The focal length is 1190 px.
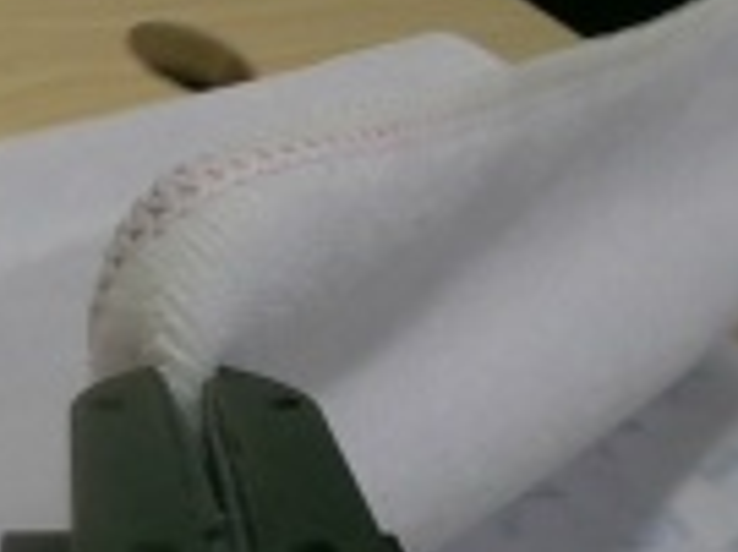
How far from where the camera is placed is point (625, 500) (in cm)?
33.8

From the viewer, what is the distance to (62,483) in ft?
0.79

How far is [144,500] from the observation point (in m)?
0.08

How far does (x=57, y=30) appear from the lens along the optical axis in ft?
1.32

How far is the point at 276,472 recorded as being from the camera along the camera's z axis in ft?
0.29

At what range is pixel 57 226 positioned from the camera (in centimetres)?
31.1

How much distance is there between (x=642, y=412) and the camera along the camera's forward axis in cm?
37.5

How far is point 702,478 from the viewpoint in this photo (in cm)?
36.4
